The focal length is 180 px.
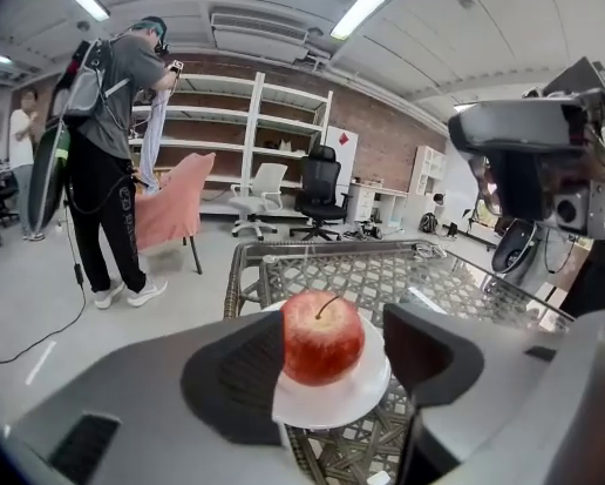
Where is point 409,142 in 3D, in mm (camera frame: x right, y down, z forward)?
(2184, -2057, 2904)

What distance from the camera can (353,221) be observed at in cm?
269.4

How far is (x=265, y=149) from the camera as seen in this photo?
1895 mm

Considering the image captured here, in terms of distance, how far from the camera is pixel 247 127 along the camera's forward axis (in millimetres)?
1726

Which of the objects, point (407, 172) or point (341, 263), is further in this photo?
point (407, 172)

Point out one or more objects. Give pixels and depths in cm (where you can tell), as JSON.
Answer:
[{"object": "person", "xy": [110, 137]}, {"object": "pink chair", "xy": [174, 209], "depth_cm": 93.3}]

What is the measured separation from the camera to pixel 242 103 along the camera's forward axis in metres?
1.99

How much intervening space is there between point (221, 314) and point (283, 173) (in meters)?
1.43

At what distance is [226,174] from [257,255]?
7.810ft

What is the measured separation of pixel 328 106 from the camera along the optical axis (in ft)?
5.96

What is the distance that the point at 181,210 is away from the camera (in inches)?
38.21

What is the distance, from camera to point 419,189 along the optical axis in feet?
10.48

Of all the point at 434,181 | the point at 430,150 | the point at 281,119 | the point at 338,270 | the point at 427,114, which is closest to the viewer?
the point at 338,270

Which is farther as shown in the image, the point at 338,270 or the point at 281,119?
the point at 281,119

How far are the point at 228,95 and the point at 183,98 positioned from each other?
2.035 feet

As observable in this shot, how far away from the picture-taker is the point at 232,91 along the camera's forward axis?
1.77 metres

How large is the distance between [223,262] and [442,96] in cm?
375.1

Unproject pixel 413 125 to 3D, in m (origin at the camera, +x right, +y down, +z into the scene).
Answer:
(2.248, -2.427, 2.758)
